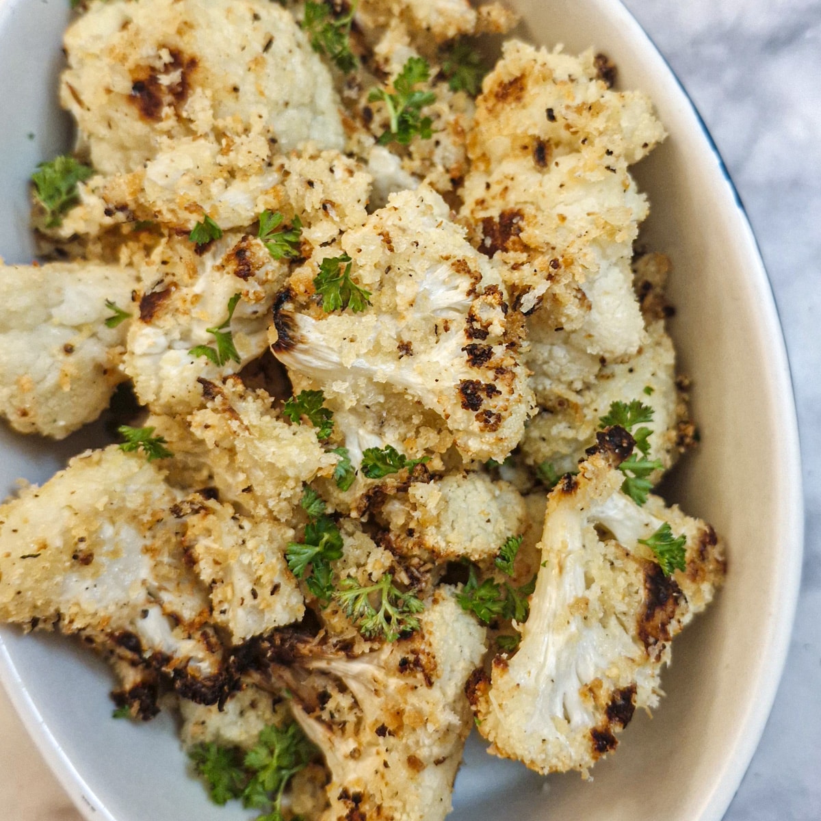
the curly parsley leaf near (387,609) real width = 1.3 centimetres.
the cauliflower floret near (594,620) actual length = 6.7 centimetres.
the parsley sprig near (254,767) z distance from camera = 23.5 centimetres.
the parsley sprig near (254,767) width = 2.5 centimetres.
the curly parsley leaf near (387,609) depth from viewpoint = 21.5 centimetres.
